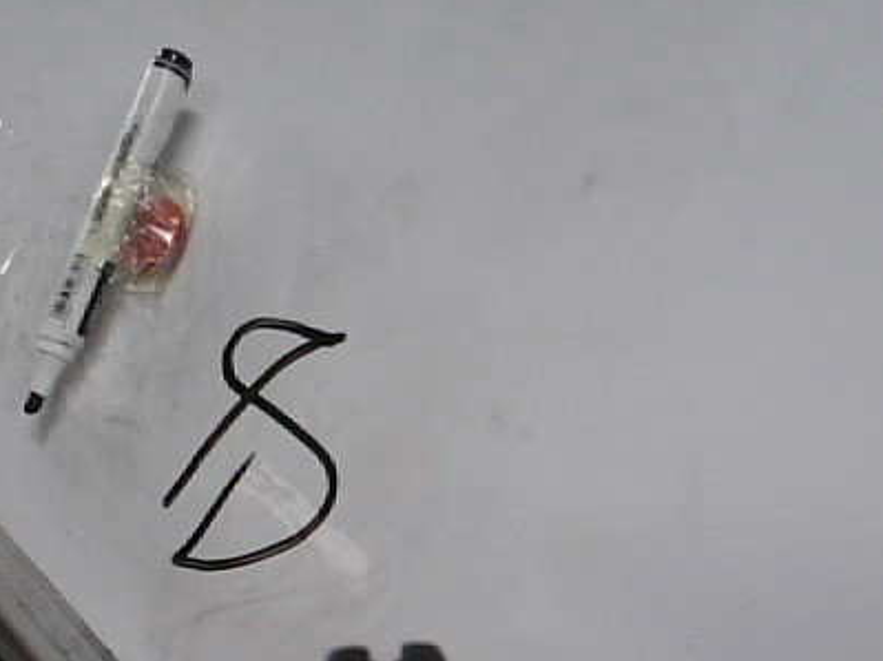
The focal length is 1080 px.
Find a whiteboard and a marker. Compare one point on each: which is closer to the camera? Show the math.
Whiteboard: pixel (687, 228), depth ≈ 30.4 cm
Marker: pixel (167, 80), depth ≈ 38.3 cm
Depths: 30.4 < 38.3
Closer: whiteboard
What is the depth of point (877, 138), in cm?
28.9
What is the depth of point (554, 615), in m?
0.283
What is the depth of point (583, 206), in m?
0.321
